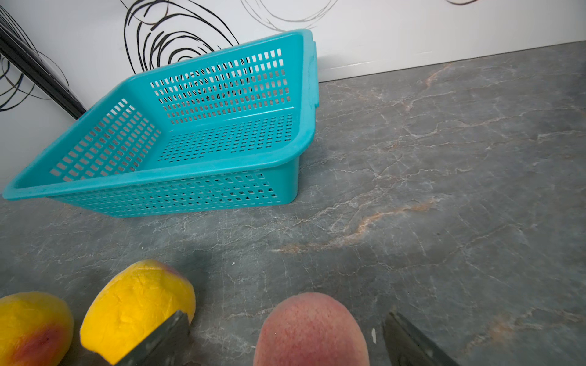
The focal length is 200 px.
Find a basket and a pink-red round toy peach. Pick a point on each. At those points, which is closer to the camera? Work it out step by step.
Basket: pixel (196, 138), depth ≈ 39.3 cm
Pink-red round toy peach: pixel (310, 332), depth ≈ 11.4 cm
Comparison: 11.4 < 39.3
Closer: pink-red round toy peach
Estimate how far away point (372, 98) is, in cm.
34.0
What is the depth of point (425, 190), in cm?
22.1
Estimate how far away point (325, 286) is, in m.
0.19
